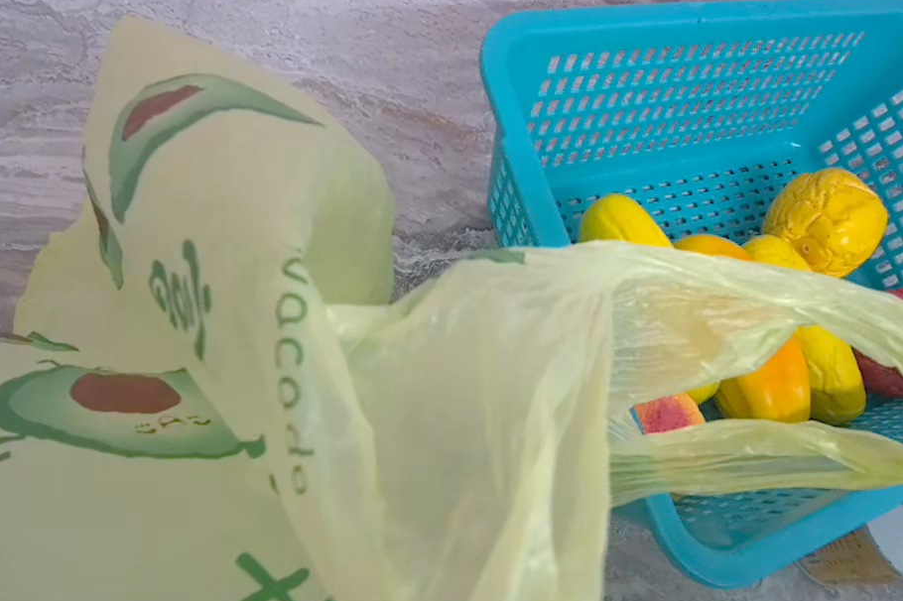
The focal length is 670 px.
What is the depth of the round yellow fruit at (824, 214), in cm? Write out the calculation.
Actual size ~ 6.7 cm
Edge pixels: (786, 185), (873, 252)
Size in pixels = sqrt((873 - 786)**2 + (252 - 185)**2) = 110 px
Depth = focal length * actual size / size in pixels = 670 * 6.7 / 110 = 40.8 cm
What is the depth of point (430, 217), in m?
0.396
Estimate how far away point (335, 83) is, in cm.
40.2
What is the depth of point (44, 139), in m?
0.337
